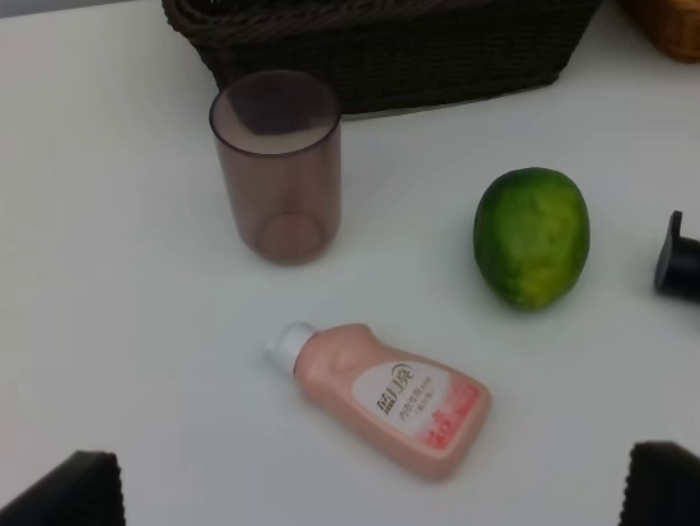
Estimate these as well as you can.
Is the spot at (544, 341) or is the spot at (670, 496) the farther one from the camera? That would be the spot at (544, 341).
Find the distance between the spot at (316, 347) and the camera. 391 mm, roughly.
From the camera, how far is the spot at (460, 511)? 374 mm.
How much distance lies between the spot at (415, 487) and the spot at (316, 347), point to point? About 85 mm, straight-line.
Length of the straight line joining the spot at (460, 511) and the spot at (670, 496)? It's about 284 mm.
